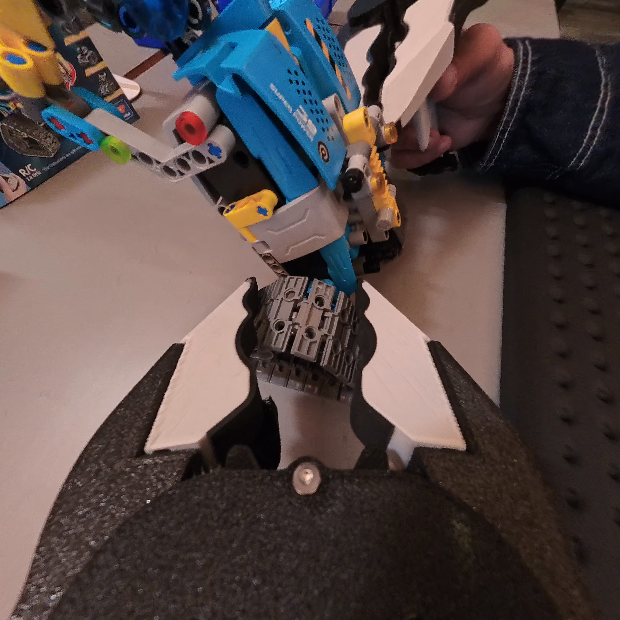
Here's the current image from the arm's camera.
### Can you measure the spot at pixel 1,388 to the spot at pixel 509,243? (in inches) Format: JSON
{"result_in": 16.0}

### Is it the case that the spot at pixel 226,2 is closer to the camera than the spot at pixel 30,271? Format: JSON
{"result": false}

### Need depth of the spot at pixel 341,401 from the camera. (in inches) Format: JSON
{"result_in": 6.3}

### Please give distance of the spot at pixel 226,2 from the spot at pixel 341,401. (in inches) Format: JSON
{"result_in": 18.0}

### Tell me the distance from the viewpoint to the spot at pixel 1,388. (in inches) Format: JSON
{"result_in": 6.9}

